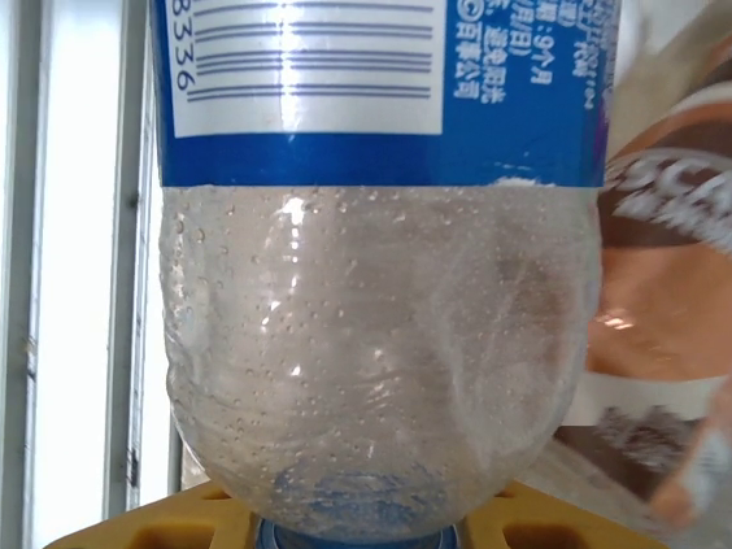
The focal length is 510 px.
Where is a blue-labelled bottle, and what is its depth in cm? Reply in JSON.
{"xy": [373, 325], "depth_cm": 5.9}
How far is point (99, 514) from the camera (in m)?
0.149
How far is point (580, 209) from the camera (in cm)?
6.8
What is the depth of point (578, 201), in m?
0.067
